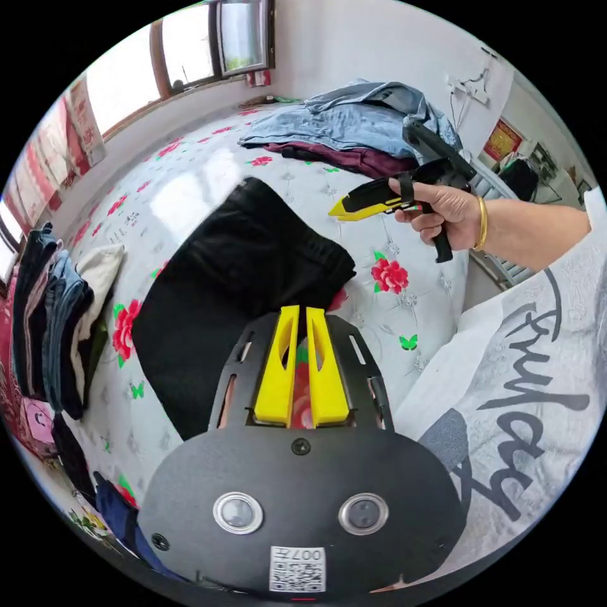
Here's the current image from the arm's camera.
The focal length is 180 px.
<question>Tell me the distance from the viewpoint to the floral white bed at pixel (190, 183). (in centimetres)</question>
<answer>47.1 centimeters.</answer>
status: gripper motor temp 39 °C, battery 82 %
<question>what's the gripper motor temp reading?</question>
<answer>The gripper motor temp is 39 °C.</answer>
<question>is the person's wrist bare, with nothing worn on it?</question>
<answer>No, there's a gold-coloured bracelet on it.</answer>
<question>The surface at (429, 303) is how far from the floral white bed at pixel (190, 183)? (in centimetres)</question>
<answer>82.6 centimeters.</answer>
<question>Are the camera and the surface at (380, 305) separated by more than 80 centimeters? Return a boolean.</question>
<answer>False</answer>
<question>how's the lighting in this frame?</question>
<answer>It's bright, with daylight from the windows leaving a glare patch on the bed cover.</answer>
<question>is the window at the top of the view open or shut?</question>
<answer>open</answer>
